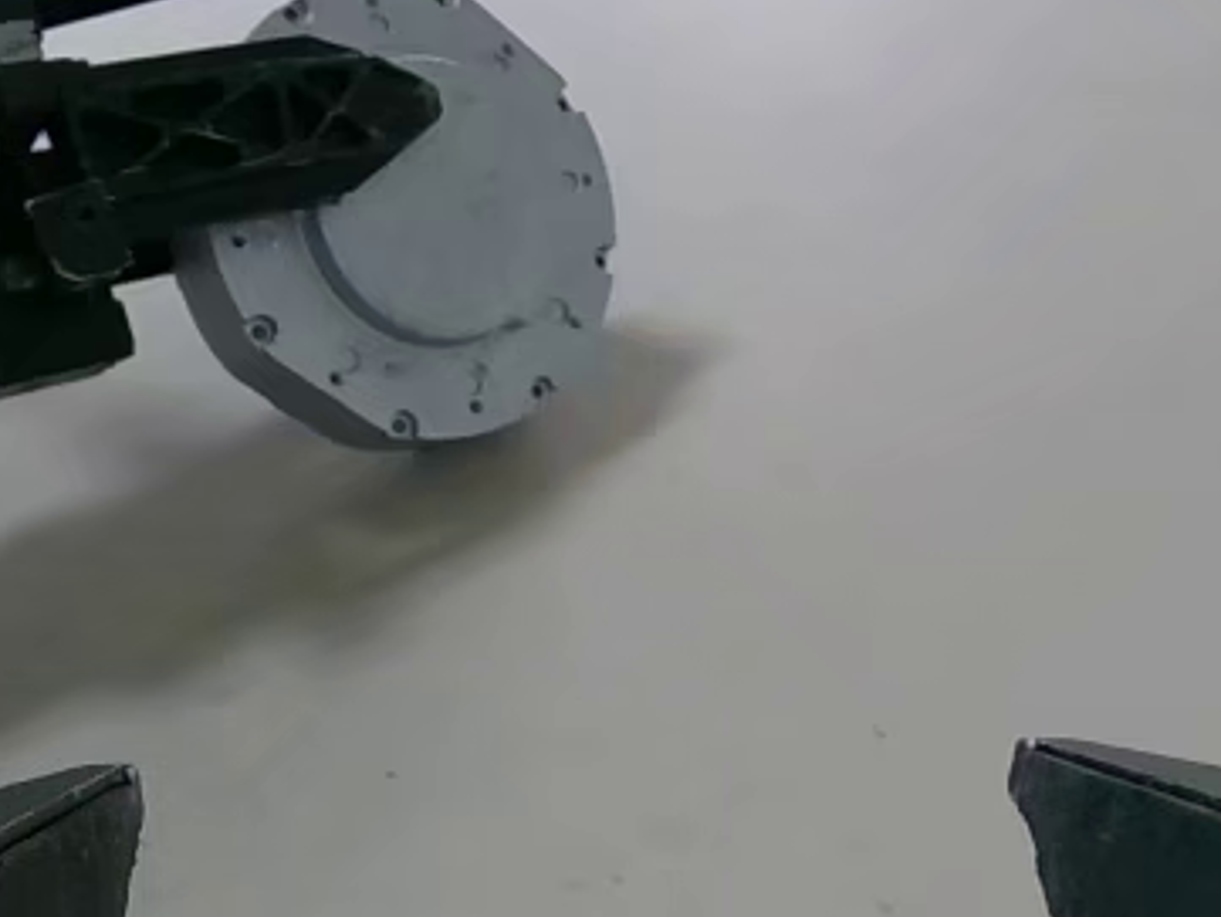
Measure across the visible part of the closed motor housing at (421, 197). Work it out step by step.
Physical size ≈ 9.6 cm
Edge pixels: (339, 441), (486, 8)
Apparent size = sqrt((486 - 339)^2 + (441 - 8)^2) = 457 px
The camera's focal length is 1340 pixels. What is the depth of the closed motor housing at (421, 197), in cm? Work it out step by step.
Depth = focal length * physical size / apparent size = 1340 * 9.6 / 457 = 28.1 cm
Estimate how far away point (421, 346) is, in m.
0.265
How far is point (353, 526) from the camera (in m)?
0.283
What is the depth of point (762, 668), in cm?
24.0
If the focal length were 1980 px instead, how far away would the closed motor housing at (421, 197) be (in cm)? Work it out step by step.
Depth = focal length * physical size / apparent size = 1980 * 9.6 / 457 = 41.6 cm
